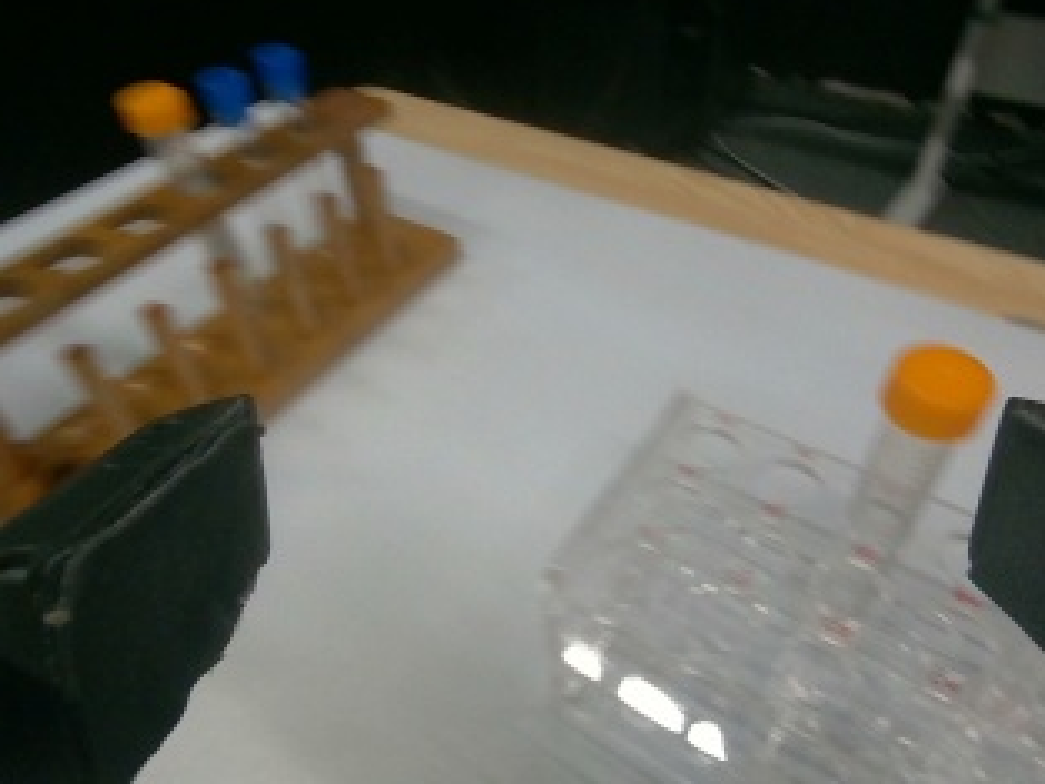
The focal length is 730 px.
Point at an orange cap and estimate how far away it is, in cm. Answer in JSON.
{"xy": [939, 392], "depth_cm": 15.2}
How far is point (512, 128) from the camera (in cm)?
57.1
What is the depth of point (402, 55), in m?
1.497
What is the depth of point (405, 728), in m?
0.222
